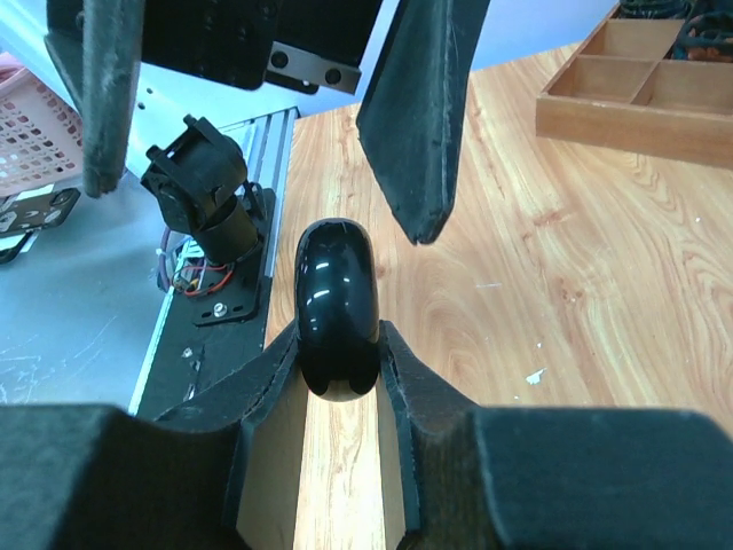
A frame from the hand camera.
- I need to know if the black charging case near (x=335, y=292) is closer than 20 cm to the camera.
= yes
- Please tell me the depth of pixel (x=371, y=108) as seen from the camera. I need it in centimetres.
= 14.6
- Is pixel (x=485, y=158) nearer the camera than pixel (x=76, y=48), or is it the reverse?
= pixel (x=76, y=48)
